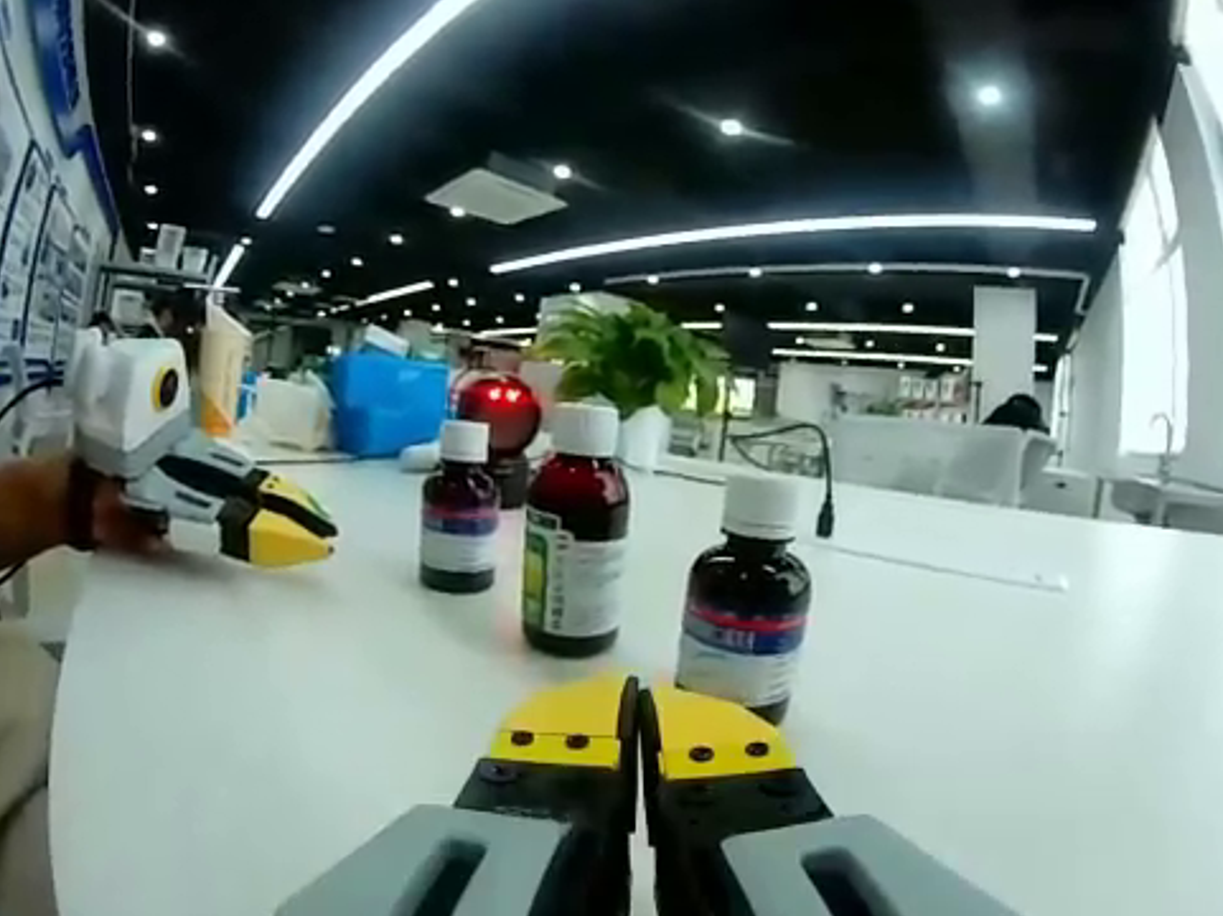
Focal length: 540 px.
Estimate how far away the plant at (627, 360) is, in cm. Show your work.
Actual size ≈ 30.9 cm
Edge pixels: (558, 360), (723, 360)
Size in the image = 723 − 558 = 165 px
Depth = focal length × actual size / size in the image = 540 × 30.9 / 165 = 101.1 cm
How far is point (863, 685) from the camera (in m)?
0.220
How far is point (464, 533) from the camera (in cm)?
28.2
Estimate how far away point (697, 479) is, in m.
0.925
